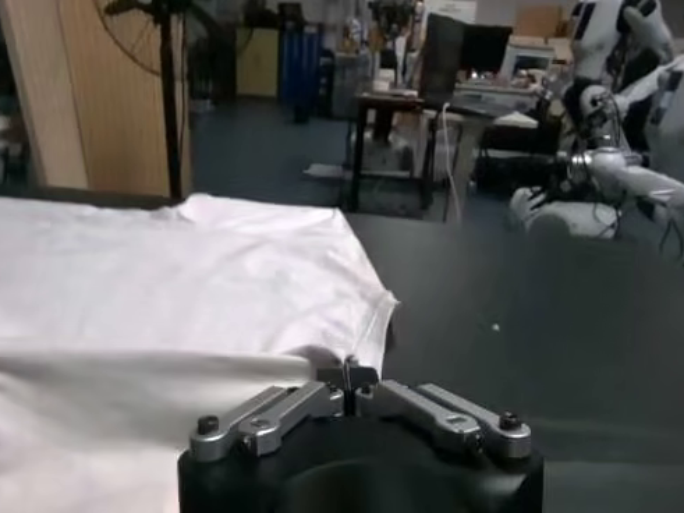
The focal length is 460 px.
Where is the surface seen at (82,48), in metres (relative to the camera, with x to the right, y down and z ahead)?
(-0.888, -0.712, 1.530)

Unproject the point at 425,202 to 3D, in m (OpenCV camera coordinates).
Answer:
(0.575, -0.370, 3.216)

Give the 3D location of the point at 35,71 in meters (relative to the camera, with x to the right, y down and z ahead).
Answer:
(-0.694, -0.417, 1.005)

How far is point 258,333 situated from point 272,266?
10.3cm

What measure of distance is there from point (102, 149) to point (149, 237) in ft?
5.36

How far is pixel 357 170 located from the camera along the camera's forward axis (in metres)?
2.28

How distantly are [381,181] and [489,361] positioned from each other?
329.4 centimetres

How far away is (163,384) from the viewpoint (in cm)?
25.0

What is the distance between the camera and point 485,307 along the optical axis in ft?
1.29

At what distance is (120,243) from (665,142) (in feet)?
5.37

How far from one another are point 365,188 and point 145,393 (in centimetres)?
318.3

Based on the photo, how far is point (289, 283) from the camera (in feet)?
1.28

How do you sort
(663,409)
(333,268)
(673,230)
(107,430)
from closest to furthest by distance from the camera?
(107,430) → (663,409) → (333,268) → (673,230)

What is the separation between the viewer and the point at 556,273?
1.522 ft

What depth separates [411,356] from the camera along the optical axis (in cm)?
32.5

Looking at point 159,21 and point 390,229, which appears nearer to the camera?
point 390,229

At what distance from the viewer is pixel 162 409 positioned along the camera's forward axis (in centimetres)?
24.2

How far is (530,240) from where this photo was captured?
538mm

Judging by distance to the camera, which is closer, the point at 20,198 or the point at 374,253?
the point at 374,253

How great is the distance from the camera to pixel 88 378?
245 mm

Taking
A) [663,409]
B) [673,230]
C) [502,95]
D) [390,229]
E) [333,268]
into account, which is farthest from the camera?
[502,95]

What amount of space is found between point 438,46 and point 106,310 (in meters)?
1.57

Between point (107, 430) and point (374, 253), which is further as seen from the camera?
point (374, 253)
